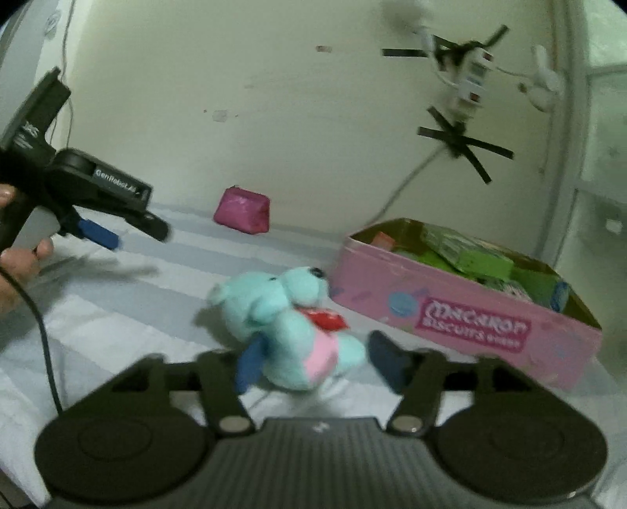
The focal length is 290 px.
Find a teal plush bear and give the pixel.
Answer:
(286, 325)

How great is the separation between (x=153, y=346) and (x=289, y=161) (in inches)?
17.92

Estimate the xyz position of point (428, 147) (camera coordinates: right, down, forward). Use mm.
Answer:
(214, -248, 515)

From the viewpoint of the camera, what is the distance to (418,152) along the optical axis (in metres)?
0.52

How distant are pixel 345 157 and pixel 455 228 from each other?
274 millimetres

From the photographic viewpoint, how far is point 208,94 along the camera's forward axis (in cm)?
49.6

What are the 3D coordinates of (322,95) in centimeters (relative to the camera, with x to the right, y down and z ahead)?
(0.2, -34.4, 49.1)

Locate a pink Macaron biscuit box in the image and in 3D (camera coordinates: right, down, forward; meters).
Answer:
[463,317], at (0.127, 0.041, 0.239)

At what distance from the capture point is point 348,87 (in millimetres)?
481

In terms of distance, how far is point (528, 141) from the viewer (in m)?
0.48

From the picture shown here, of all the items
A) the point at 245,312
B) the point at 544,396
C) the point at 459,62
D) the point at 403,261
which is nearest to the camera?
the point at 544,396

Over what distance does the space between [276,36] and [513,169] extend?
575 mm

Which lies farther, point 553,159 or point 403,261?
point 553,159

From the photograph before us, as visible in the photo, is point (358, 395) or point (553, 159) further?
point (553, 159)

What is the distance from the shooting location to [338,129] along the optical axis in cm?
51.6

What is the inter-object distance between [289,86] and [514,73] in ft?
1.65

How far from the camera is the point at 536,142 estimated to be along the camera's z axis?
18.78 inches

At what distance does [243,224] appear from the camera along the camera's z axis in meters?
0.47

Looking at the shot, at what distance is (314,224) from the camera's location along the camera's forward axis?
0.59m

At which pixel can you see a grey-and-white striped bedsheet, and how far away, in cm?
(129, 313), 21.6 cm
